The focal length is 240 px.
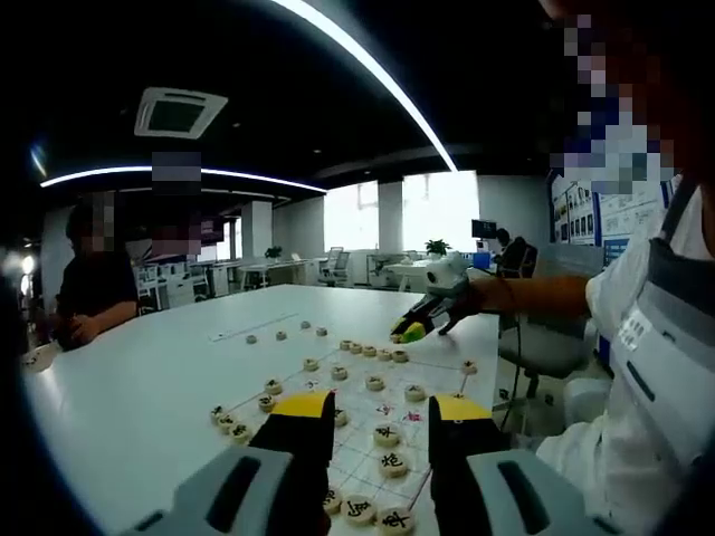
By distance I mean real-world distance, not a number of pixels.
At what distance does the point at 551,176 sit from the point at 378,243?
3951mm

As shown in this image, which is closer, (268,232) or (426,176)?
(426,176)

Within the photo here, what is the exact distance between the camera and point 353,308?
0.76 metres

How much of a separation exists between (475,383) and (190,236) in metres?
3.63

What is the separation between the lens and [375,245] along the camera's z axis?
5.29 meters

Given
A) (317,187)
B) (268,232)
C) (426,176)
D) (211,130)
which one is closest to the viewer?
(211,130)

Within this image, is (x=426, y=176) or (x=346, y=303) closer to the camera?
(x=346, y=303)

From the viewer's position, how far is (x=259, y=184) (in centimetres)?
503.1

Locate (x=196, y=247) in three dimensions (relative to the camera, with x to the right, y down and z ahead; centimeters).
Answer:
(-250.2, -55.1, 259.3)

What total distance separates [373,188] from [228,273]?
408.6 cm

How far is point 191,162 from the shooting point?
259.5 cm

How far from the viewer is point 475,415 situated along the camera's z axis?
0.08 metres

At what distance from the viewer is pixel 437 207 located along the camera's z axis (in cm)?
446.7

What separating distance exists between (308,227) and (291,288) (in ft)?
17.55

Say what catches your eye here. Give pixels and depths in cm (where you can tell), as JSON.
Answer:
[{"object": "seated person", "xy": [95, 295]}, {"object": "chessboard", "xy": [358, 447], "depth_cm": 19.9}]

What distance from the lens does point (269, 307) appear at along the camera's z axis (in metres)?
0.80

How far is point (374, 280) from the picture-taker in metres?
4.91

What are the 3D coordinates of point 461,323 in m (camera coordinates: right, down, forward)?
(0.229, 0.096, 0.577)
